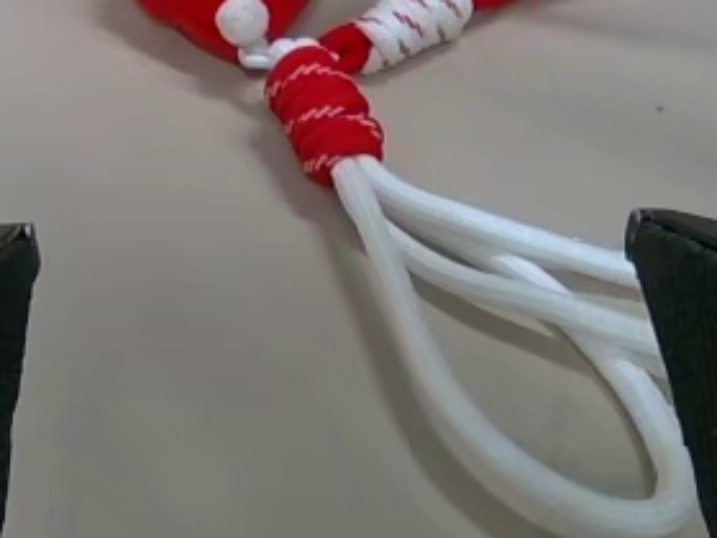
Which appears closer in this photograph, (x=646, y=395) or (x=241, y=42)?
(x=646, y=395)

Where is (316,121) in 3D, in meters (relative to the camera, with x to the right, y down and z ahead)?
(-0.009, -0.032, 0.214)

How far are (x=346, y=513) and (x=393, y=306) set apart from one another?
0.042 m

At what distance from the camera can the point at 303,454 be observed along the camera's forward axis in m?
0.168

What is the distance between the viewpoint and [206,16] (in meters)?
0.246

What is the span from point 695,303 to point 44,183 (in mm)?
162

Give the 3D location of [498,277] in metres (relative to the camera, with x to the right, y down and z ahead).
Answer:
(0.026, 0.001, 0.194)

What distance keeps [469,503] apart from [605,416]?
0.098 feet

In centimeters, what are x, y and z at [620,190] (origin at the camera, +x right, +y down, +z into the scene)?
(5.5, -1.7, 21.9)

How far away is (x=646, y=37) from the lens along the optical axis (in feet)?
0.878

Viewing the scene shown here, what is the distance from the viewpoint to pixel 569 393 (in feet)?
0.587

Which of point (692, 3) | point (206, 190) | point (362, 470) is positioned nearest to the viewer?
point (362, 470)

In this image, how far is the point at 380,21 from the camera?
0.247 meters

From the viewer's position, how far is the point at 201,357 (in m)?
0.182

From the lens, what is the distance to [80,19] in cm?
27.3

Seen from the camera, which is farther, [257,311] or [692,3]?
[692,3]

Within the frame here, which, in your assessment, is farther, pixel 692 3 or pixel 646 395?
pixel 692 3

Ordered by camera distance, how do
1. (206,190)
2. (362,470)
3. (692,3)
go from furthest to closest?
1. (692,3)
2. (206,190)
3. (362,470)

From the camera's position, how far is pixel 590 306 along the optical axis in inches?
7.38

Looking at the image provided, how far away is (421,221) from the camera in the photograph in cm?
20.4

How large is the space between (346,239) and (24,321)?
0.114m

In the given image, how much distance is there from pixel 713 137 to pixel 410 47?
73 millimetres

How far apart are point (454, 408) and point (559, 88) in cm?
10.8
